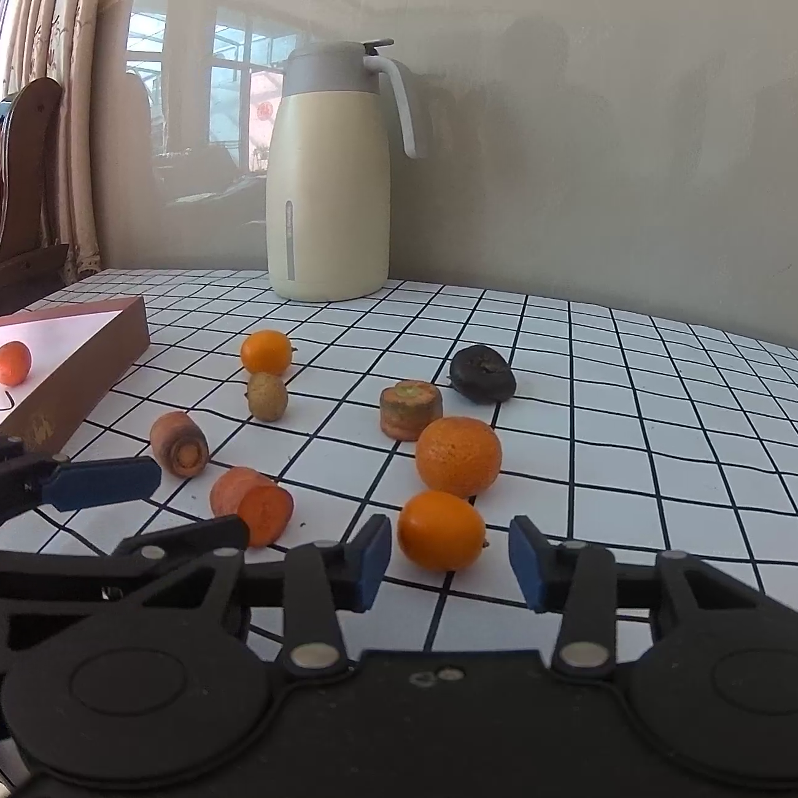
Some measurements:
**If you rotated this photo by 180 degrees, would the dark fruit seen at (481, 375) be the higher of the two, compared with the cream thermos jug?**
yes

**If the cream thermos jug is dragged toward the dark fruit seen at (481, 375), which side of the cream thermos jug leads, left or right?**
right

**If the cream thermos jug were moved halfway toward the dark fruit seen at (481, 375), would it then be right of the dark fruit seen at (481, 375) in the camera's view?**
no

